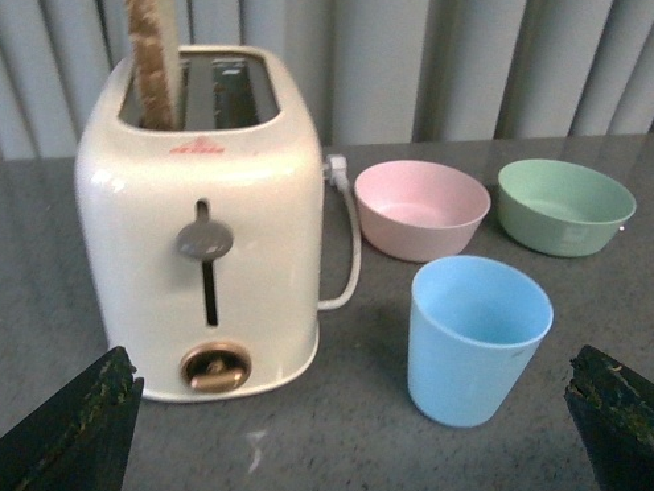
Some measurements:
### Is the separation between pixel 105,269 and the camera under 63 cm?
yep

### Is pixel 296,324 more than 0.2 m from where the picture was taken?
yep

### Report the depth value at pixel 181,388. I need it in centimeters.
roughly 29 cm

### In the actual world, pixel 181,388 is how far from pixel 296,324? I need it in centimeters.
roughly 7 cm

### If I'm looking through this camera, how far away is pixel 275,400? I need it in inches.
roughly 13 in

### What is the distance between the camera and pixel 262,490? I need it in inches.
roughly 11 in

